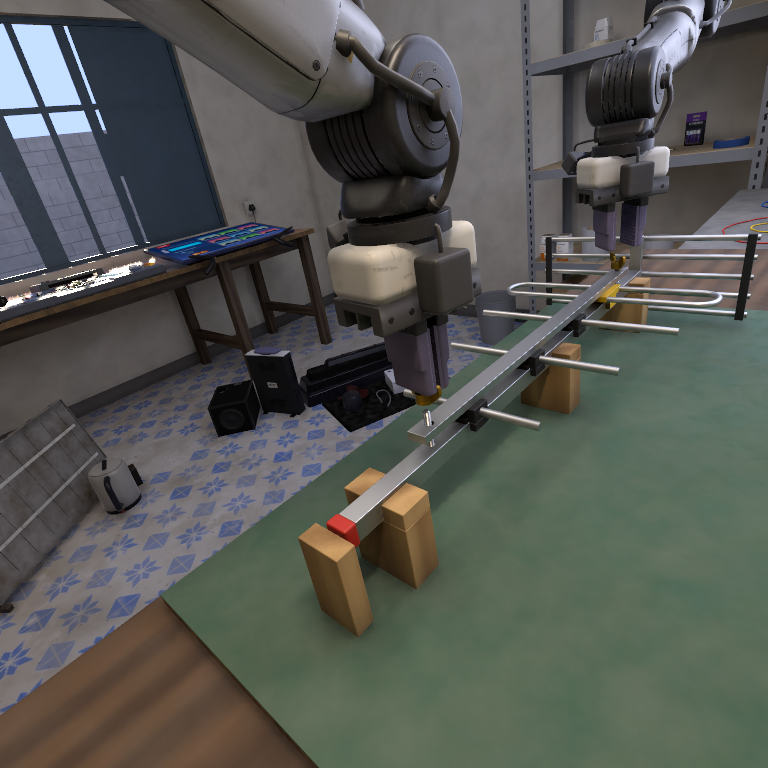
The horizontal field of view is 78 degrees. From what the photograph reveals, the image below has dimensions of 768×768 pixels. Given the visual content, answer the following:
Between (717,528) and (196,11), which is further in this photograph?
(717,528)

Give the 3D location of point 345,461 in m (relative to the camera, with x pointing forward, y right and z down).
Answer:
(0.532, -0.043, 0.087)

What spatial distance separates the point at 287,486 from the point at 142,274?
1278 mm

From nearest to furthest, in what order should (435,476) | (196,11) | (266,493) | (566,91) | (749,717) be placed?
(196,11) < (749,717) < (435,476) < (266,493) < (566,91)

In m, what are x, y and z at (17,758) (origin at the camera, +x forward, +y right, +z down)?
(0.312, -0.241, 0.246)

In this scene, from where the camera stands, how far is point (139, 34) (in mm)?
2819

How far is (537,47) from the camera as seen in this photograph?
2.379 metres

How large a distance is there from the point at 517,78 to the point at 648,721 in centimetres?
292.4

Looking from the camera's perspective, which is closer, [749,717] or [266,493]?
[749,717]

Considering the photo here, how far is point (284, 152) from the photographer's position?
3624 millimetres

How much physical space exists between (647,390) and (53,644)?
1745 millimetres

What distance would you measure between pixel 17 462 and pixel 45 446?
5.32 inches

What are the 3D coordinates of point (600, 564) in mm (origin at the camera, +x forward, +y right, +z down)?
(357, 163, 136)

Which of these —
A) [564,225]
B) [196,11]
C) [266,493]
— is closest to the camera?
[196,11]

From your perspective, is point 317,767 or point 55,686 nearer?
point 317,767

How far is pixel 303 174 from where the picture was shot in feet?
12.421

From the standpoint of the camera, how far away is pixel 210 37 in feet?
0.650

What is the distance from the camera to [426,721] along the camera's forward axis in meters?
0.280

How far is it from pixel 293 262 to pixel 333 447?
2.211 metres

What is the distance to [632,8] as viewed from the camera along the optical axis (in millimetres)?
2076

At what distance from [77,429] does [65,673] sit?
203.8cm

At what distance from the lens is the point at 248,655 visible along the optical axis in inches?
13.29

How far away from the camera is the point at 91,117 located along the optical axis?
2.719 meters
